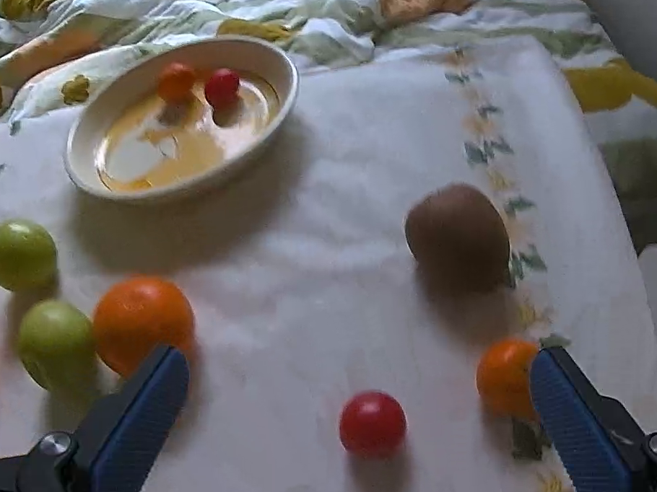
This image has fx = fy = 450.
Would you say the kiwi is wider than 2.1cm?
Options: No | Yes
Yes
